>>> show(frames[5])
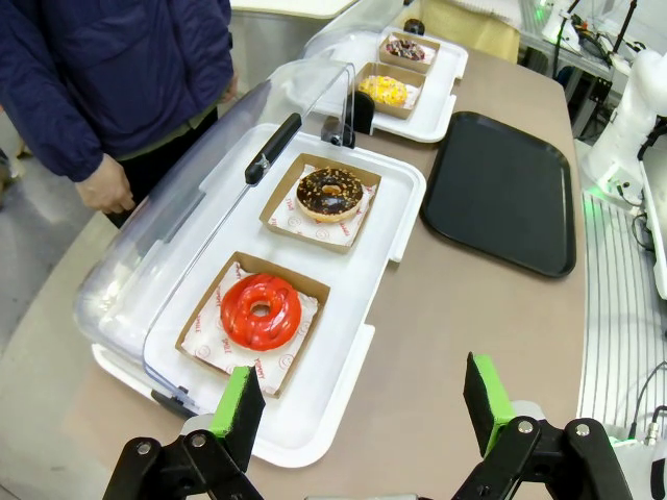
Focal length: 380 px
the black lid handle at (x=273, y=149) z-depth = 31.3 cm.
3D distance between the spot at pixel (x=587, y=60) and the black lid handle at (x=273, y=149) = 161.2 cm.
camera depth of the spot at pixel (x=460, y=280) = 49.2 cm.
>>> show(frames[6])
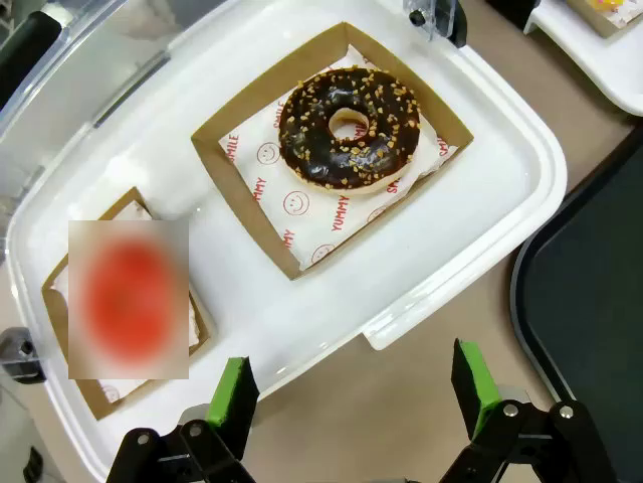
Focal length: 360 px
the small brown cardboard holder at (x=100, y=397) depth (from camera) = 24.8 cm.
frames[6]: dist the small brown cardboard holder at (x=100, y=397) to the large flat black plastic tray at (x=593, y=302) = 38.9 cm.
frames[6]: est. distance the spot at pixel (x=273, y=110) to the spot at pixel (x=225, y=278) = 12.9 cm.
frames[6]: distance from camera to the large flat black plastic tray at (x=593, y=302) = 20.5 cm.
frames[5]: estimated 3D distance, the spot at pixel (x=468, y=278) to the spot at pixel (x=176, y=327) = 38.5 cm.
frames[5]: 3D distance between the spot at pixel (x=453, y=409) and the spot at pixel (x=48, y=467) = 147.5 cm.
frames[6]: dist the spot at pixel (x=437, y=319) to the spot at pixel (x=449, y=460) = 10.2 cm.
